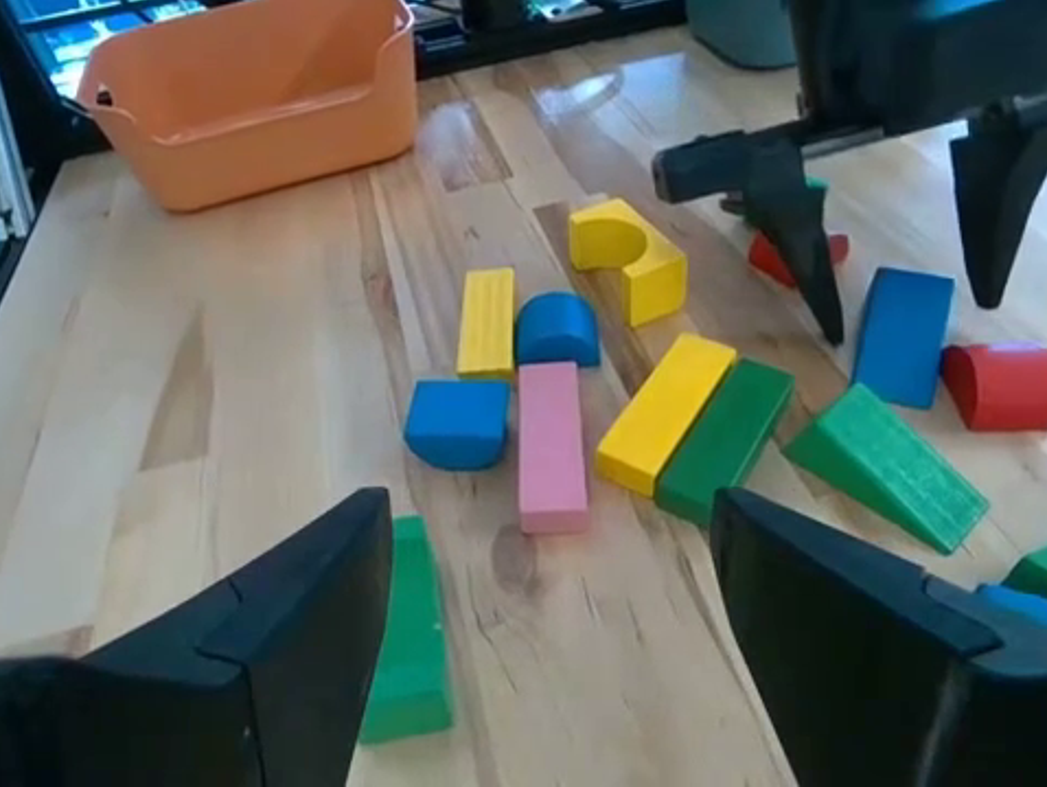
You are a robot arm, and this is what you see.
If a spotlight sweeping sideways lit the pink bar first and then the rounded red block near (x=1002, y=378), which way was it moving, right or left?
right
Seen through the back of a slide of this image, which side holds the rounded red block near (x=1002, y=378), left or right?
left
